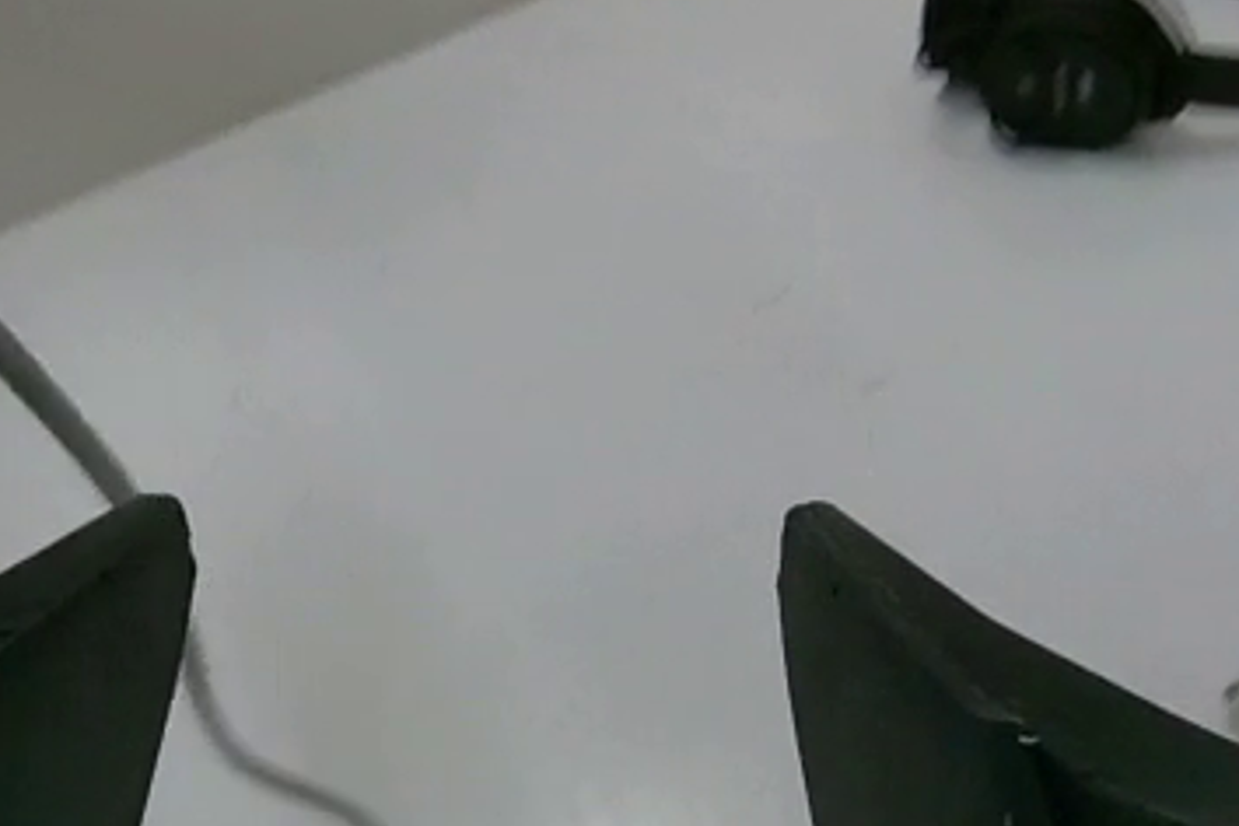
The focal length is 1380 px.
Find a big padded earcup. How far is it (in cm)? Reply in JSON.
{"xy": [1079, 64], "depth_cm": 54.8}
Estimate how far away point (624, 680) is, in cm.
44.6
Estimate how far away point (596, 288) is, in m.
0.593
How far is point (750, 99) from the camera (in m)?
0.671
